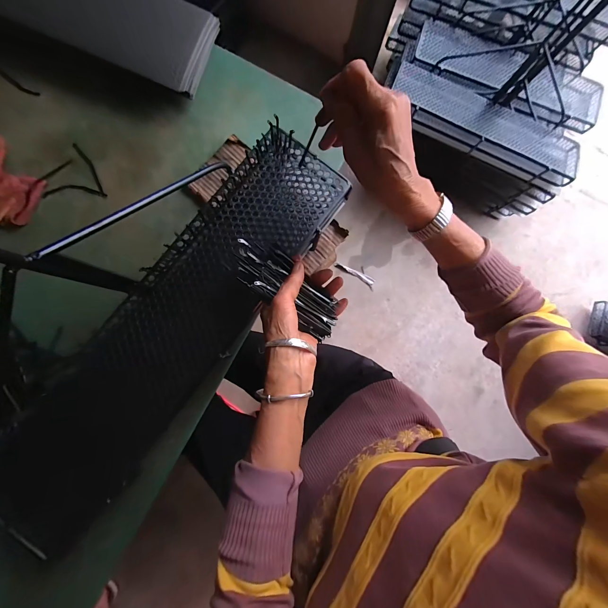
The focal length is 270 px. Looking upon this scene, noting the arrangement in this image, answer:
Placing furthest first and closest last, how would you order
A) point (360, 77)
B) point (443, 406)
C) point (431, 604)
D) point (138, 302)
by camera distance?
point (443, 406)
point (138, 302)
point (360, 77)
point (431, 604)

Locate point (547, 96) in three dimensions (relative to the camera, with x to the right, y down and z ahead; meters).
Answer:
(0.758, -0.646, 0.855)

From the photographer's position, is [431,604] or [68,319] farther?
[68,319]

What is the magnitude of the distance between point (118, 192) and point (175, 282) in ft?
0.72

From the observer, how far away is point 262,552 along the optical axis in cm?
25.1

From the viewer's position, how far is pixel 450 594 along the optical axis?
0.17 m

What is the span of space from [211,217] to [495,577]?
42.0cm

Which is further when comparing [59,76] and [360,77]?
[59,76]

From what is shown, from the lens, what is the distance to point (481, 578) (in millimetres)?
162

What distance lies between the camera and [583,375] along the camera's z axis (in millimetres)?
213

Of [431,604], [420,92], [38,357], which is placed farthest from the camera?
[420,92]

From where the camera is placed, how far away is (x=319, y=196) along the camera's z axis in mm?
391

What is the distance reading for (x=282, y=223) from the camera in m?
0.38

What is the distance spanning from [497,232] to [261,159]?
119.8 centimetres

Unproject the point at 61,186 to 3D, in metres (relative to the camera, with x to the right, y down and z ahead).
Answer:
(-0.392, -0.189, 0.444)

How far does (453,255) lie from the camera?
1.000ft

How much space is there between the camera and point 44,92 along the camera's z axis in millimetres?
457

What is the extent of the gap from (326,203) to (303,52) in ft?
3.91

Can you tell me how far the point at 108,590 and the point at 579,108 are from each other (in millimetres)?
2184

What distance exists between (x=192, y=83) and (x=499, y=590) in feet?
2.21

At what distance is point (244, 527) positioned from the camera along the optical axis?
0.838 ft

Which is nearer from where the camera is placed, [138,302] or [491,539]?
[491,539]

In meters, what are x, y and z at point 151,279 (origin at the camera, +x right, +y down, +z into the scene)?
(-0.199, -0.032, 0.359)
